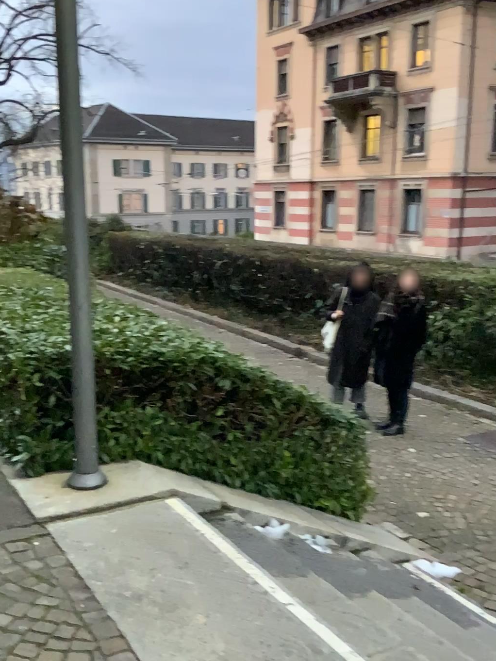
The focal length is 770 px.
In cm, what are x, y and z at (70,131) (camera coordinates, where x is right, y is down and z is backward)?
(-84, -93, -367)

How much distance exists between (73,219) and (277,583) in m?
1.94

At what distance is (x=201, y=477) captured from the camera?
179 inches

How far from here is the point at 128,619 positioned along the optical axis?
2813 millimetres

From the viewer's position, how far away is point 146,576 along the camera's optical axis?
3147 millimetres

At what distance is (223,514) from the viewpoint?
13.4 ft

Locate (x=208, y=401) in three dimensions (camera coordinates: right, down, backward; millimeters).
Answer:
(-246, 440, -4789)

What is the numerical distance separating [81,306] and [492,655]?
2.49 metres

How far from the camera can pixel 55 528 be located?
358 centimetres

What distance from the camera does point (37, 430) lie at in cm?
442

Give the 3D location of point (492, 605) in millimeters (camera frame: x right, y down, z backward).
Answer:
(1440, 1618, -4529)

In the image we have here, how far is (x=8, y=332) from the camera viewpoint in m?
4.64

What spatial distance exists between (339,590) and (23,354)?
7.21 ft

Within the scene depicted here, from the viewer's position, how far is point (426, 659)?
2.81m

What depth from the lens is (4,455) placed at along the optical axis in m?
4.34

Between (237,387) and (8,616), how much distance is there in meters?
2.29

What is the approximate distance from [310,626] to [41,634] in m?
0.97
